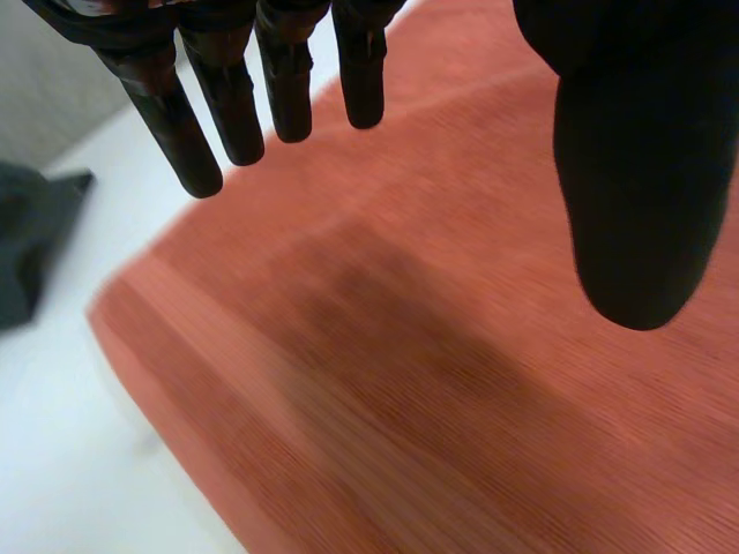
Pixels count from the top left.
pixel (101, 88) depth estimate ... 63.4 cm
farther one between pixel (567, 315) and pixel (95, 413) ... pixel (95, 413)
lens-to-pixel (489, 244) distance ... 25.7 cm
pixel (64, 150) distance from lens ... 64.1 cm
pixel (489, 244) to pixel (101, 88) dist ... 63.7 cm
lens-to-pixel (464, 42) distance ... 38.1 cm
